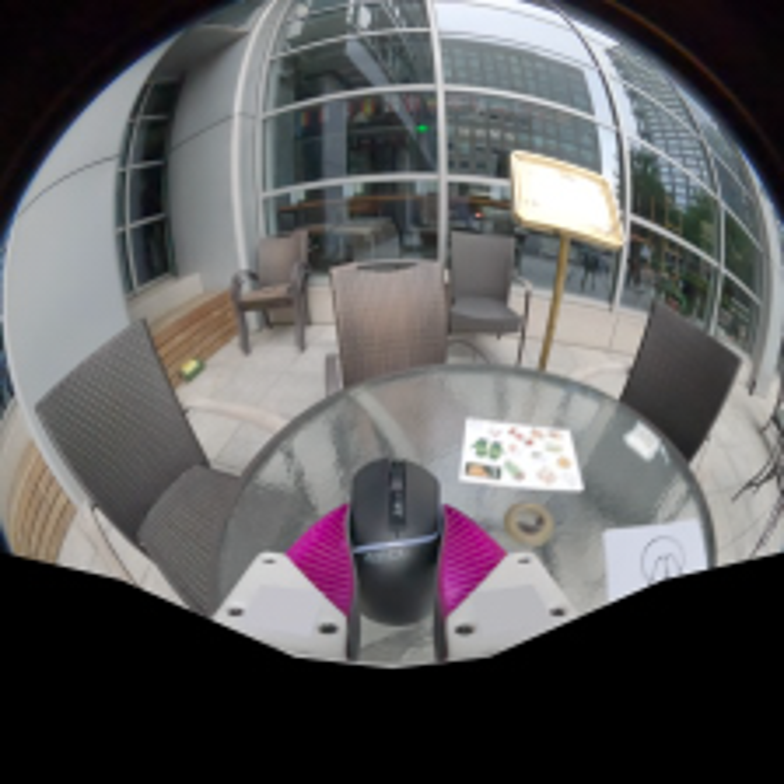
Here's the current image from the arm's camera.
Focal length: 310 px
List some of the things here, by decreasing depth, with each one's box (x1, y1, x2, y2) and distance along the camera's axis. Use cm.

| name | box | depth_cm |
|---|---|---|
| brown wicker chair | [231, 228, 312, 354] | 262.8 |
| wooden bench | [150, 290, 238, 385] | 242.9 |
| brown wicker chair | [448, 231, 532, 364] | 229.5 |
| yellow green object | [178, 360, 203, 382] | 220.3 |
| brown wicker chair | [326, 259, 452, 392] | 129.7 |
| gold sign stand | [511, 150, 623, 371] | 77.0 |
| sticker sheet | [458, 420, 584, 490] | 49.0 |
| tape roll | [504, 504, 553, 546] | 37.9 |

